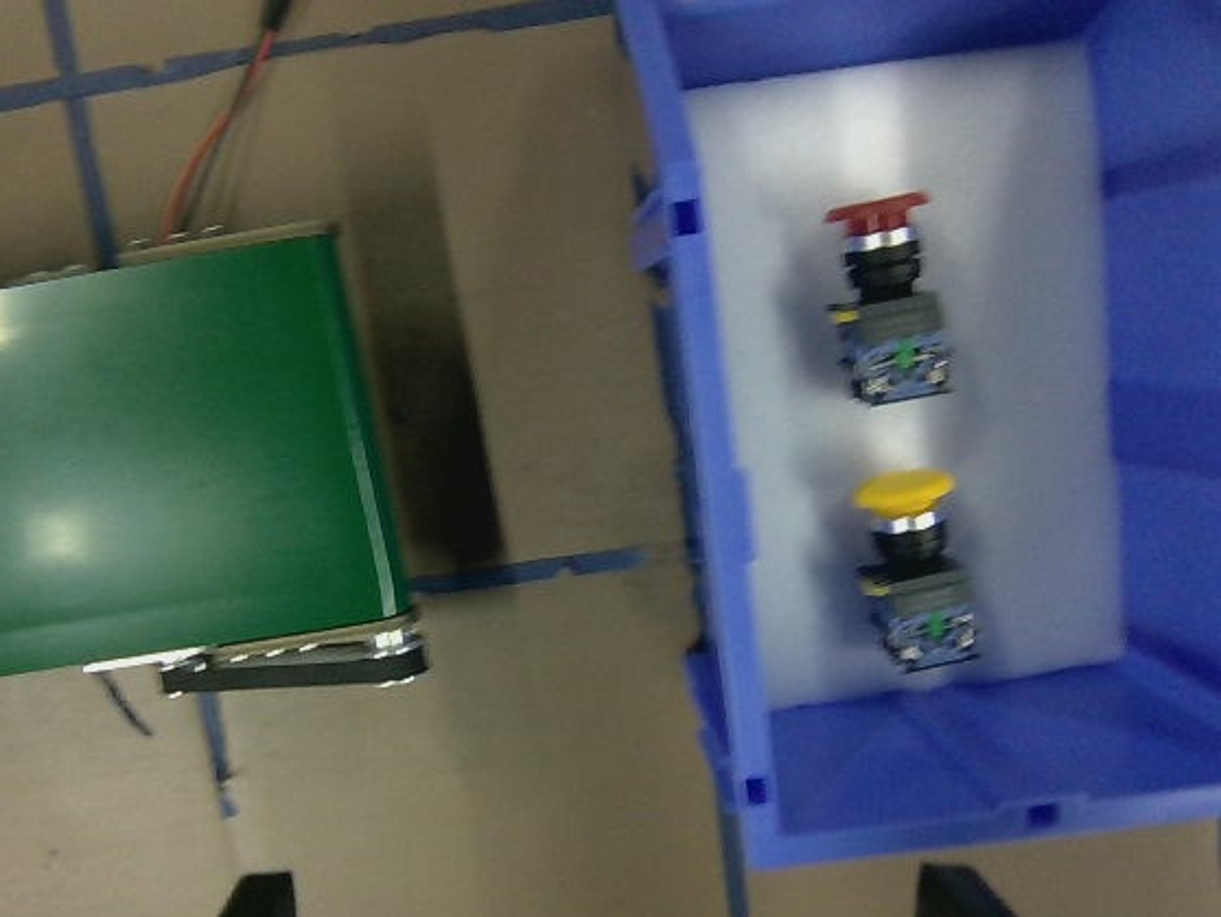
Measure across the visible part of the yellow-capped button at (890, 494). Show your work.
Real span ≈ 3.7 cm
Edge pixels: (854, 499), (952, 488)
Apparent span = √((952 − 854)² + (499 − 488)²) = 99 px
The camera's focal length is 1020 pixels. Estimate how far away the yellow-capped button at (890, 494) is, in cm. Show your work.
Depth = focal length × real span / apparent span = 1020 × 3.7 / 99 = 38.1 cm
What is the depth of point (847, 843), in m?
0.349
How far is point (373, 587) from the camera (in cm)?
40.1
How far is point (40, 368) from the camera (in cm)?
38.7
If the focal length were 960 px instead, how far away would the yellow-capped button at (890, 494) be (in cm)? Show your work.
Depth = focal length × real span / apparent span = 960 × 3.7 / 99 = 35.9 cm
